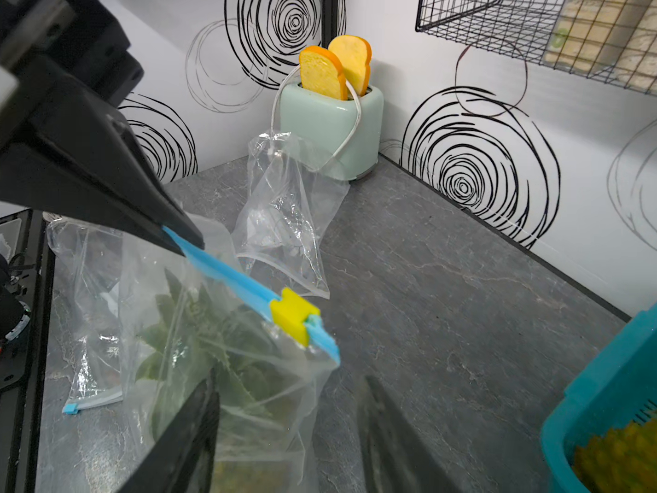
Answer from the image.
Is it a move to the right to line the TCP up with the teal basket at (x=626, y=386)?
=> Yes.
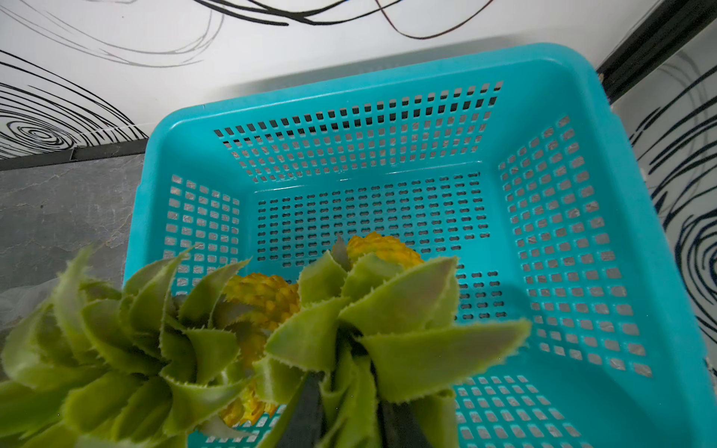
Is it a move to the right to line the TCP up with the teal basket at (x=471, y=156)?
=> Yes.
